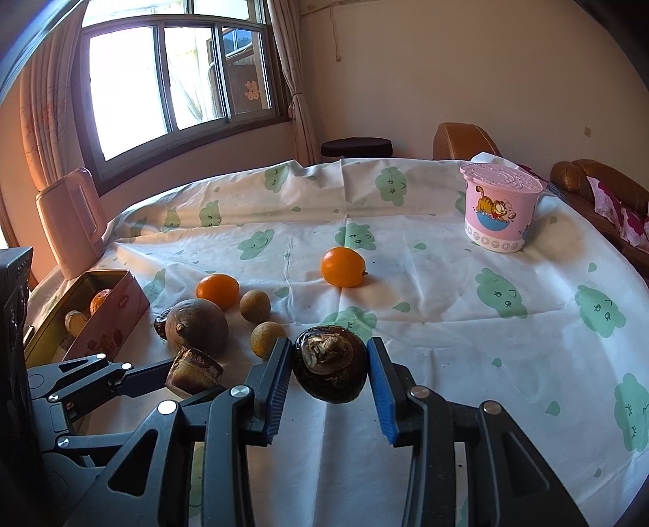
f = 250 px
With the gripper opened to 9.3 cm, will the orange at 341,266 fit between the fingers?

yes

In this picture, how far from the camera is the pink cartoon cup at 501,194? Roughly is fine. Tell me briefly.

Close to 20 cm.

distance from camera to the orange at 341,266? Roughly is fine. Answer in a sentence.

The orange at 341,266 sits about 21 cm away.

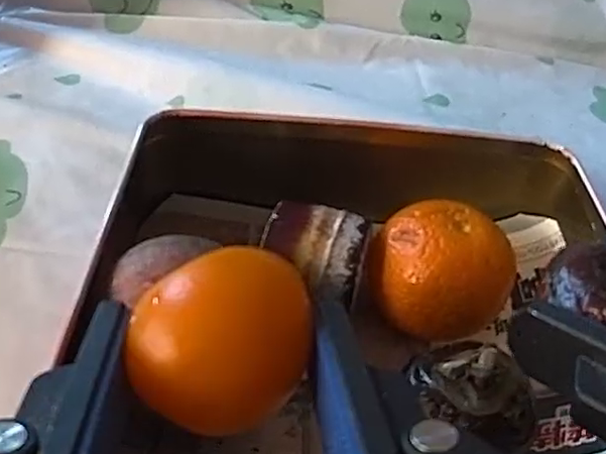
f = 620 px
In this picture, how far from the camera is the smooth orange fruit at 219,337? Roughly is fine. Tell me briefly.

Close to 10 cm.

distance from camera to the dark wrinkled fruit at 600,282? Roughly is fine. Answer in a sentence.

The dark wrinkled fruit at 600,282 sits about 11 cm away.

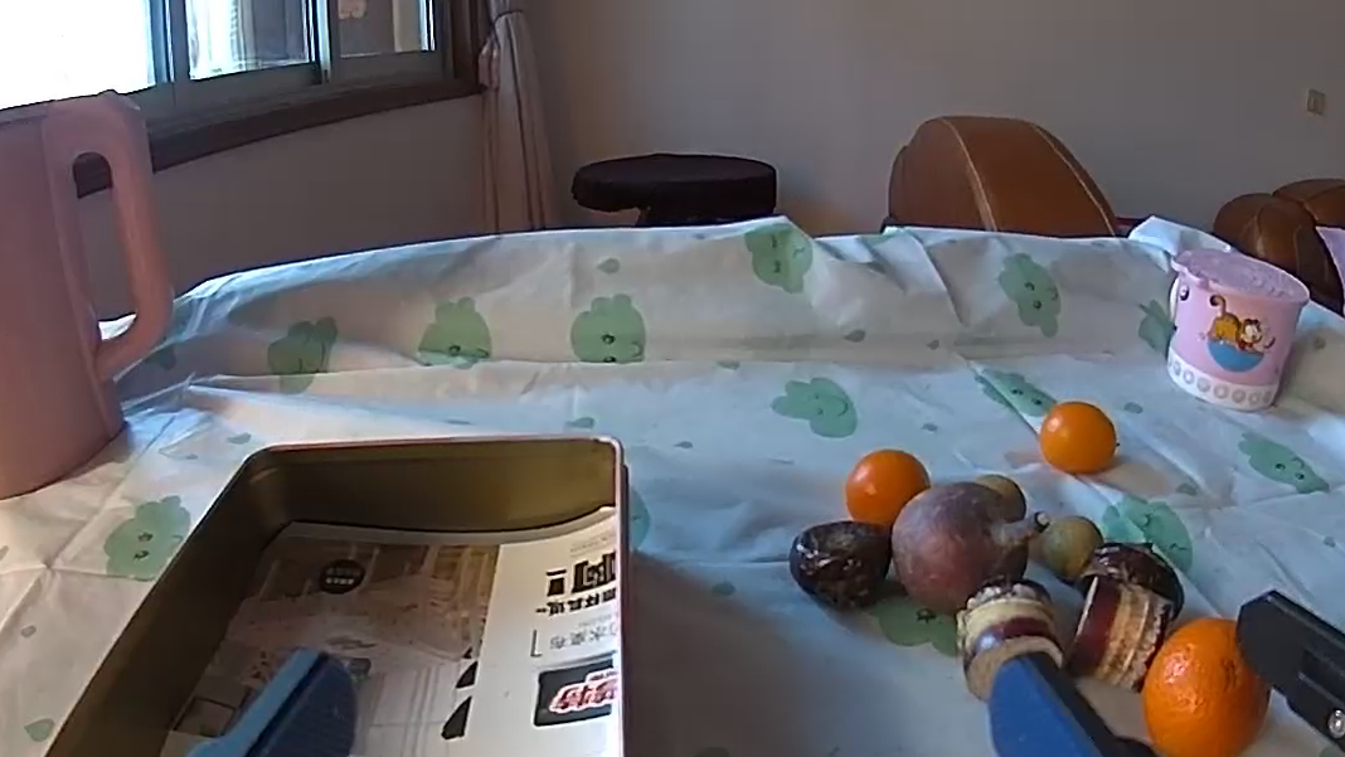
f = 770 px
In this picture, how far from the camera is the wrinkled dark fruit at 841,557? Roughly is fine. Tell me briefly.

Close to 25 cm.

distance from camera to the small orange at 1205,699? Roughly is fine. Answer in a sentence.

The small orange at 1205,699 sits about 17 cm away.

